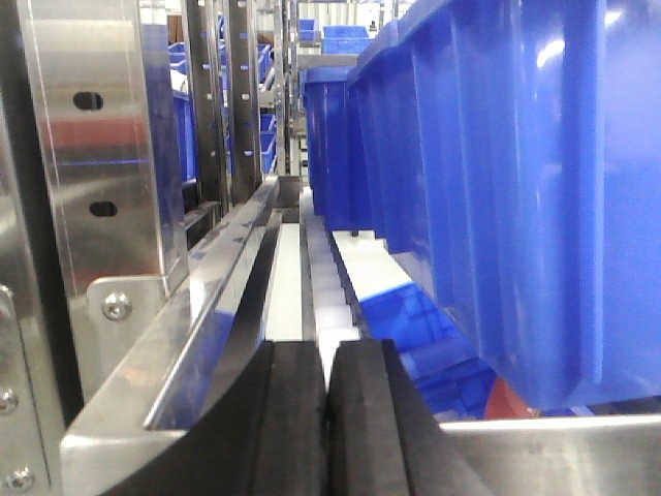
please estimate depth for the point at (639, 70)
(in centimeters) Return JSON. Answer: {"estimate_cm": 18.4}
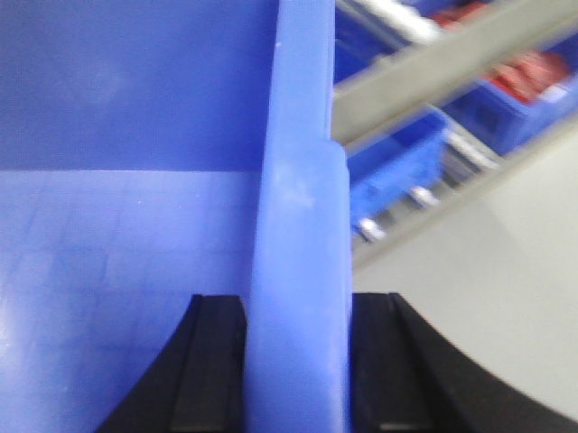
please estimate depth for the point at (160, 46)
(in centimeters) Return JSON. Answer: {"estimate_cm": 22.3}
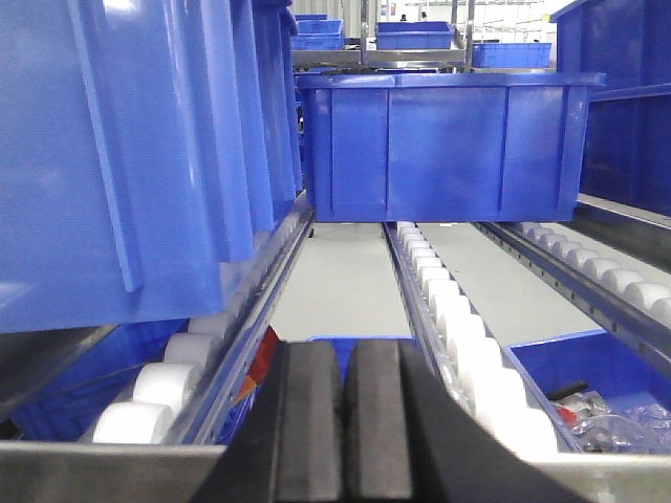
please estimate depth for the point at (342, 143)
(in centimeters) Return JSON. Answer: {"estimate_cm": 61.4}
